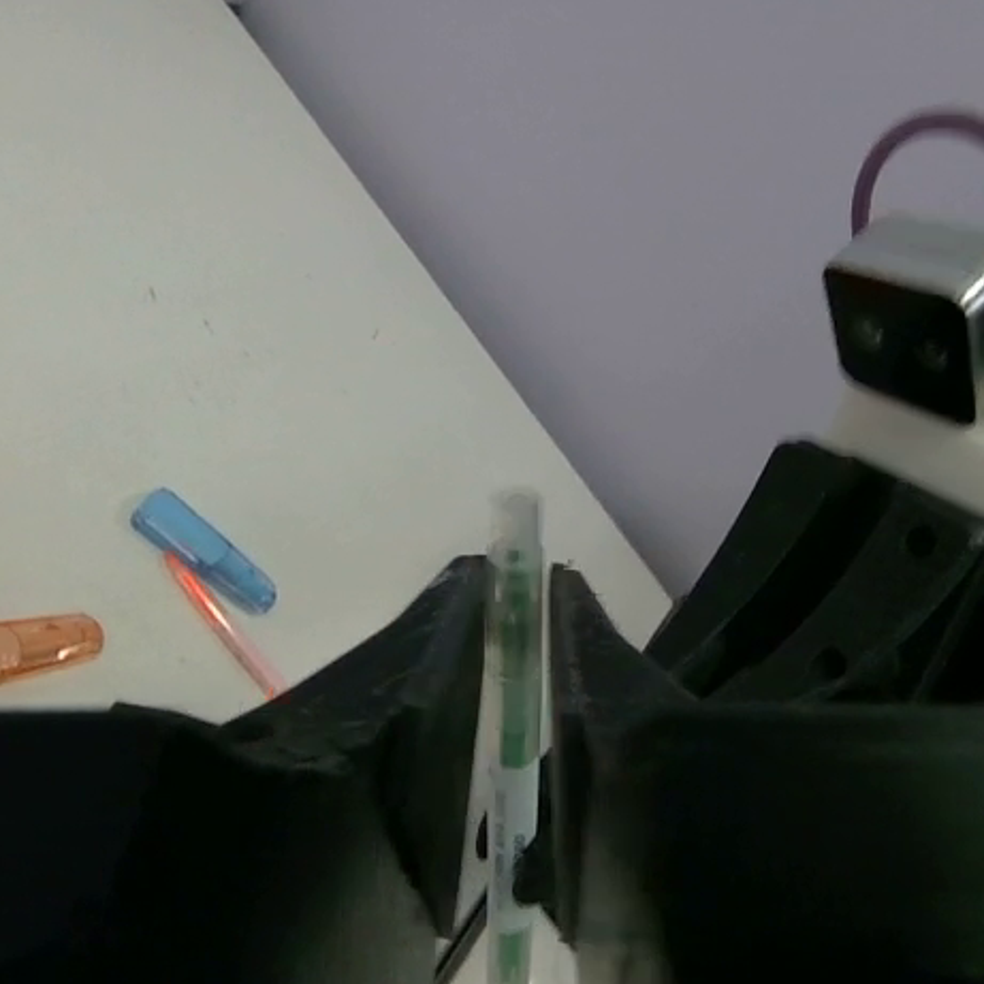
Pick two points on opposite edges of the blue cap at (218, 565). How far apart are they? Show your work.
Actual size ≈ 8.2 cm
Endpoints: (144, 502), (267, 607)
Size in pixels = √((267 - 144)² + (607 - 502)²) = 162 px
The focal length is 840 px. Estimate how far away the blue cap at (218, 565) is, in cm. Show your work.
Depth = focal length × actual size / size in pixels = 840 × 8.2 / 162 = 42.5 cm
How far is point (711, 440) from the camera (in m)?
0.746
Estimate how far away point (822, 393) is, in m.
0.693
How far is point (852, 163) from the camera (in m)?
0.628
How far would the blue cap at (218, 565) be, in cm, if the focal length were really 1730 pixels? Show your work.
Depth = focal length × actual size / size in pixels = 1730 × 8.2 / 162 = 87.6 cm
